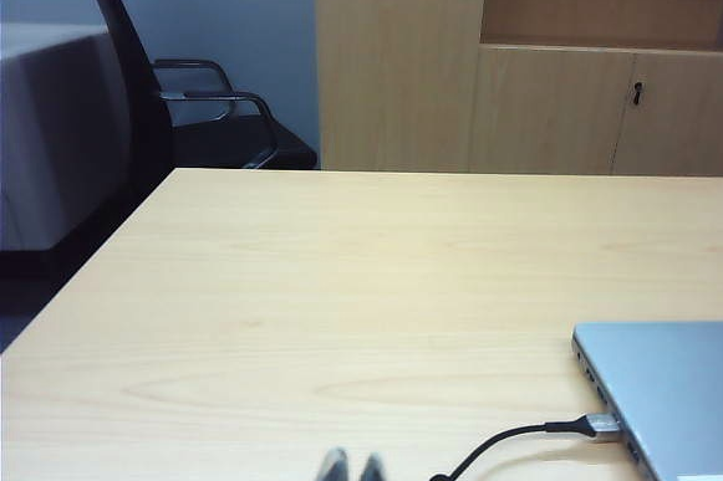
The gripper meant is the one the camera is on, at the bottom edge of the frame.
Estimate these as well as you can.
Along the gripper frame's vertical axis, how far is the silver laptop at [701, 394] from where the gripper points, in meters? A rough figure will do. down by 0.15
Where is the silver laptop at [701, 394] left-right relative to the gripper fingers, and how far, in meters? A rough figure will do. right by 0.18
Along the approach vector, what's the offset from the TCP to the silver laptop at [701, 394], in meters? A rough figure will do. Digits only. 0.18
